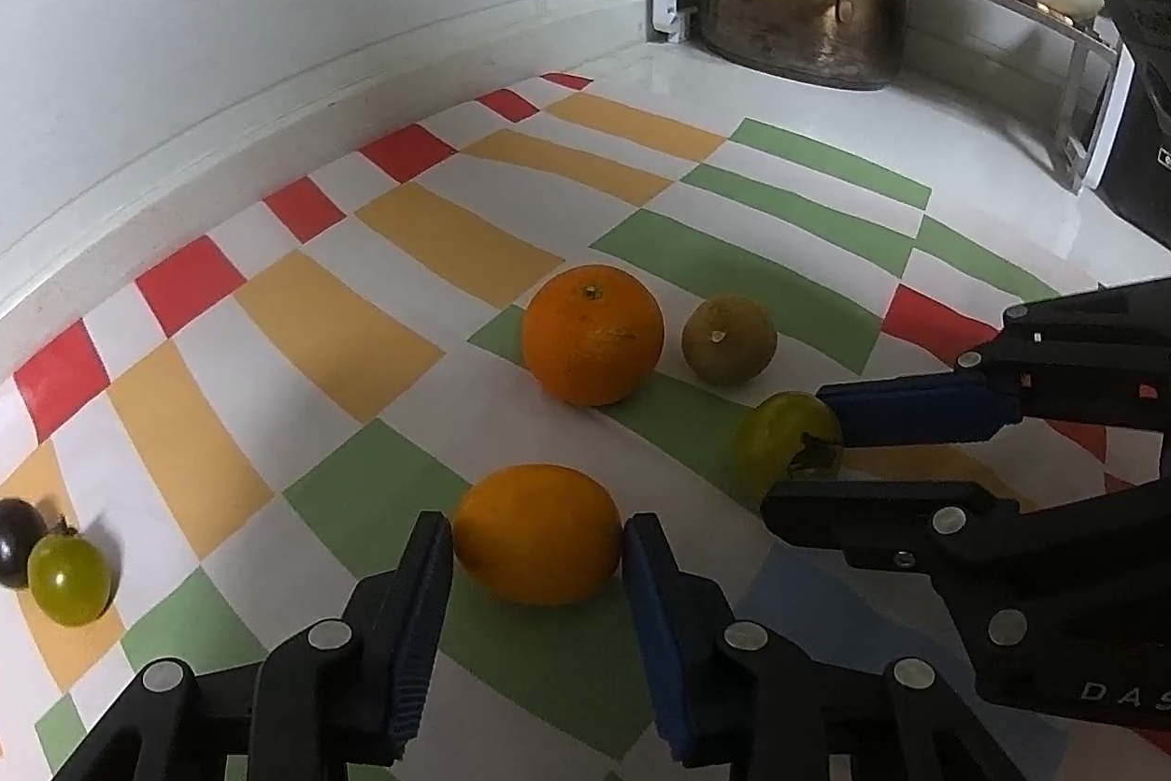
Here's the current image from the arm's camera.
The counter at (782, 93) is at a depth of 36 centimeters.
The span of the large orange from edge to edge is 4 centimeters.
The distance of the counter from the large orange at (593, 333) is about 34 centimeters.
